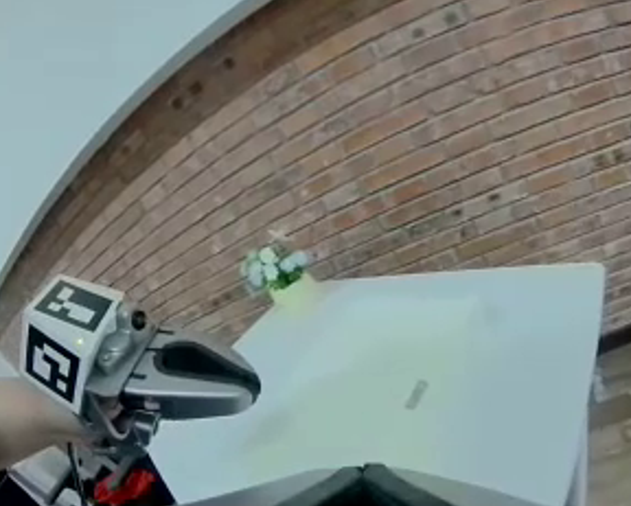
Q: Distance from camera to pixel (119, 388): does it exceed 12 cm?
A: yep
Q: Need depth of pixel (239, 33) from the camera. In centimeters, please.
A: ~82 cm
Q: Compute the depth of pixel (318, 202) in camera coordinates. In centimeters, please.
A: ~97 cm
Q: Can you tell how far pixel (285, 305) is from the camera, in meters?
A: ~0.81 m
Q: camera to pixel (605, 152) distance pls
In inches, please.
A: ~28 in
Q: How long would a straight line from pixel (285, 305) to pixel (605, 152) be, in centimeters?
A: ~96 cm
